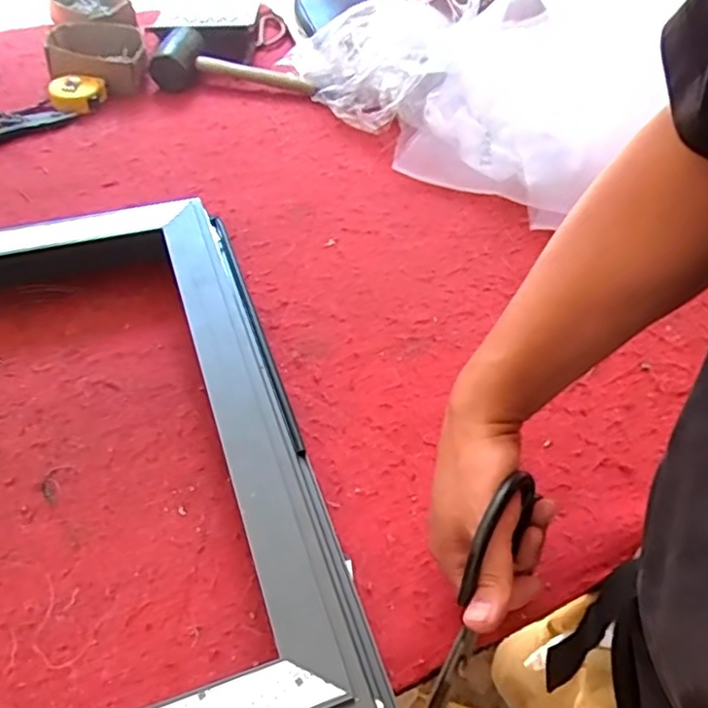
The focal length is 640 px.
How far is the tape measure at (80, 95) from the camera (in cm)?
93.2
